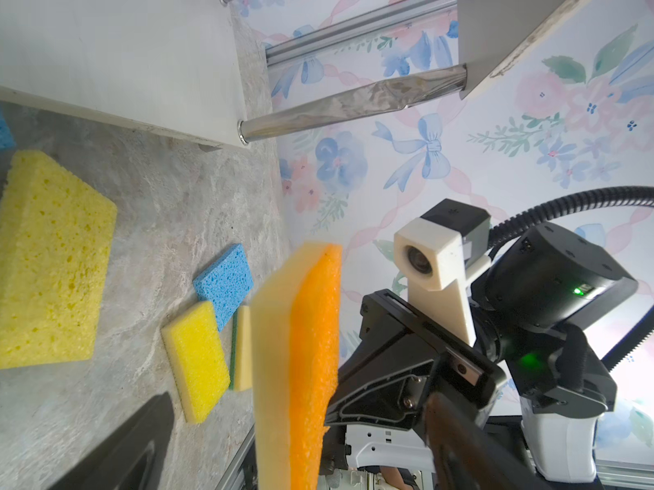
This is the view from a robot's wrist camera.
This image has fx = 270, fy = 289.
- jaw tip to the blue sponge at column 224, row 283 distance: 32 centimetres
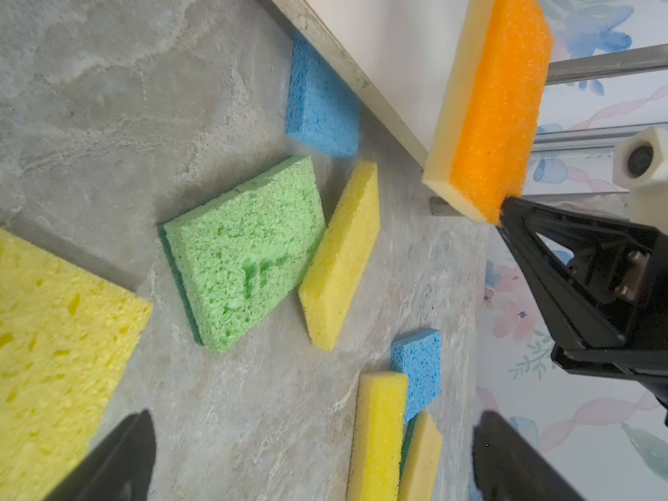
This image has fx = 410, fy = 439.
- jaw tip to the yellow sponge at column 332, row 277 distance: 18 centimetres
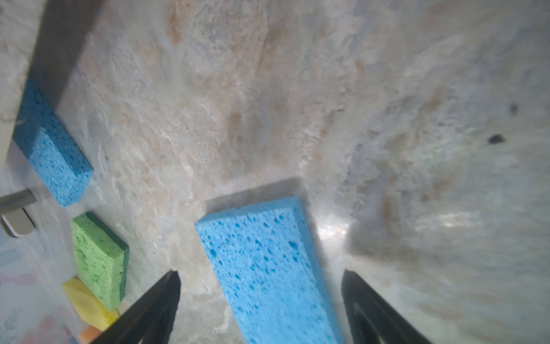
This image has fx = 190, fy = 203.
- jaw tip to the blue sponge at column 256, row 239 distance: 2 centimetres
